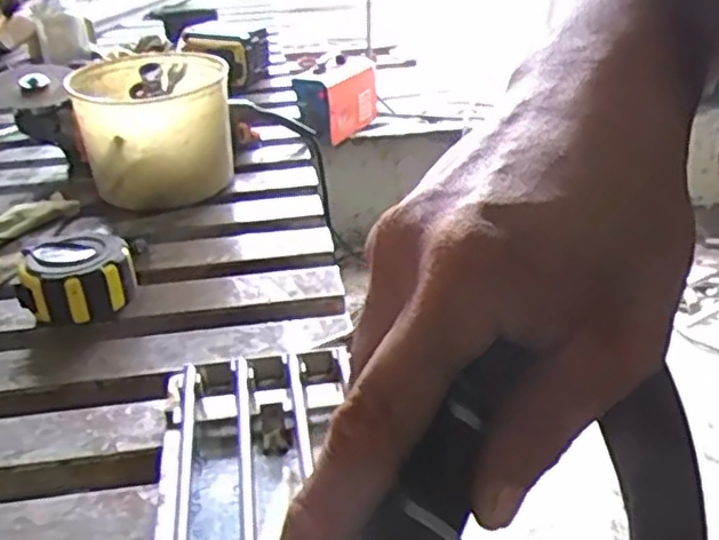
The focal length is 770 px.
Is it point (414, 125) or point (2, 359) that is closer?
point (2, 359)

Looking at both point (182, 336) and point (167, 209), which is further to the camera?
point (167, 209)

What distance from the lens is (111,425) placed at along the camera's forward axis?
18.68 inches

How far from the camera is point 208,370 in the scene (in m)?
0.488

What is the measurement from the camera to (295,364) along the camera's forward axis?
1.588ft

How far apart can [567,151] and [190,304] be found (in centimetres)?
42.6

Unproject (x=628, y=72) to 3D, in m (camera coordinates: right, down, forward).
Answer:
(0.085, -0.063, 0.244)

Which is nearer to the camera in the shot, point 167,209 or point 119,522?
point 119,522

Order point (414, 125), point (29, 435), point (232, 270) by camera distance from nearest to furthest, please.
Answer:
point (29, 435) < point (232, 270) < point (414, 125)

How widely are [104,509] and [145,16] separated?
1292mm

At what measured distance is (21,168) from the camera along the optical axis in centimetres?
86.0

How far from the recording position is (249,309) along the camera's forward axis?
1.945 feet

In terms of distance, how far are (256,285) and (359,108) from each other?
1856 millimetres

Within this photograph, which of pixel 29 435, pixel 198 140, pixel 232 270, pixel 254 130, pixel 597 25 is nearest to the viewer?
pixel 597 25

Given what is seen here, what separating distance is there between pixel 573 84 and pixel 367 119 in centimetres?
225.9

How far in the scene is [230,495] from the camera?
1.375 ft

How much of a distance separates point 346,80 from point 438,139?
35.2cm

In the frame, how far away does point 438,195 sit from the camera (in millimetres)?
220

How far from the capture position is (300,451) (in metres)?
0.448

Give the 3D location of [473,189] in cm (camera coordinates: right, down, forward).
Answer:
(3.2, -2.3, 21.5)

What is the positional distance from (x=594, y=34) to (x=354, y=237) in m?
2.169

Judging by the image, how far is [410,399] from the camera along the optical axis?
0.195 m

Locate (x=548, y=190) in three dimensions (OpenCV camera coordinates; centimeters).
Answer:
(5.1, -2.2, 20.9)
